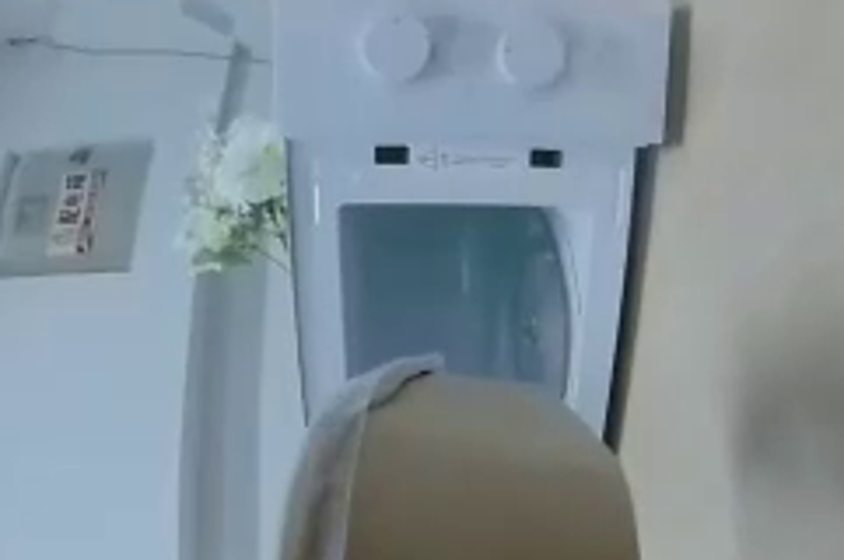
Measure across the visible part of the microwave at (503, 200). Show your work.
True size: about 23.6 cm
Opposite edges: (292, 192), (635, 205)
Size in the image = sqrt((635 - 292)^2 + (205 - 192)^2) = 343 px
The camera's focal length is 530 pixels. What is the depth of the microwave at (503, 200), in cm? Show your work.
Depth = focal length * true size / size in the image = 530 * 23.6 / 343 = 36.5 cm
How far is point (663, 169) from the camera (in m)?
0.350
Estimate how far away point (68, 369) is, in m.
1.211
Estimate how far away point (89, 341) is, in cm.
124.0
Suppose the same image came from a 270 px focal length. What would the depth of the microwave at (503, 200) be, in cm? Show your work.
Depth = focal length * true size / size in the image = 270 * 23.6 / 343 = 18.6 cm
